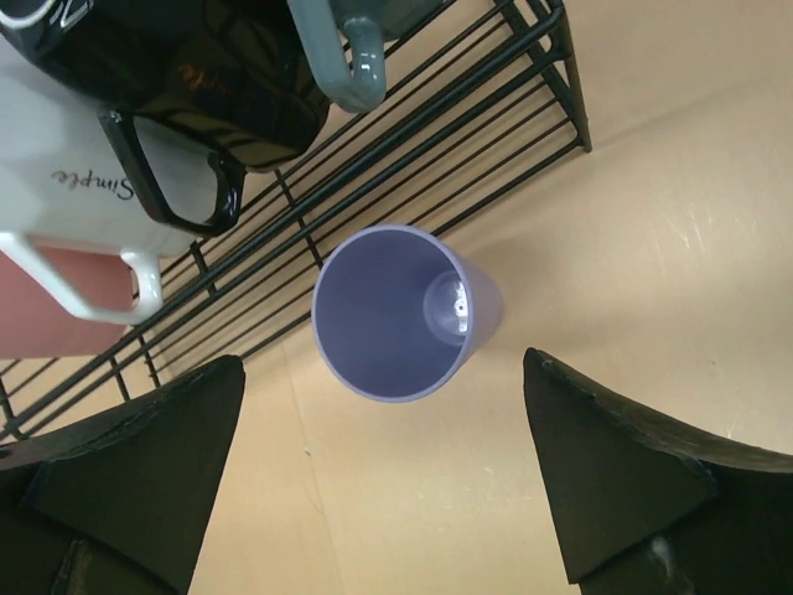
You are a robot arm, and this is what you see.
<question>Which side edge of the image is the white mug at (x=67, y=192) not close to, left or right?</question>
<answer>right</answer>
<question>If this image loads line by line from the bottom up, which of the white mug at (x=67, y=192) or the pink cup at (x=37, y=329) appears on screen first?</question>
<answer>the pink cup</answer>
<question>If this photo were flipped horizontally, would the pink cup at (x=37, y=329) appear on the left or right side of the gripper?</question>
<answer>right</answer>
<question>Seen from the wrist camera, if the arm fetches the pink cup at (x=37, y=329) and brings it back to the gripper's starting point, is the trip back a move to the left?</question>
<answer>no</answer>
<question>For someone facing the lens head-on, which arm, right or left, could reach the white mug at (x=67, y=192) without crossing their body?</question>
<answer>right</answer>
